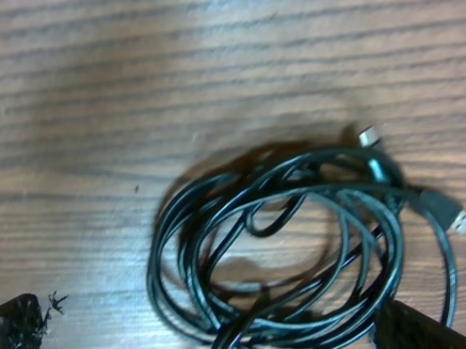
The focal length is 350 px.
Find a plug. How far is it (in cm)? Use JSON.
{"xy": [454, 219], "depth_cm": 18.6}
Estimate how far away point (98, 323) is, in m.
0.197
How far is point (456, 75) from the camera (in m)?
0.163
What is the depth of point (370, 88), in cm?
16.1
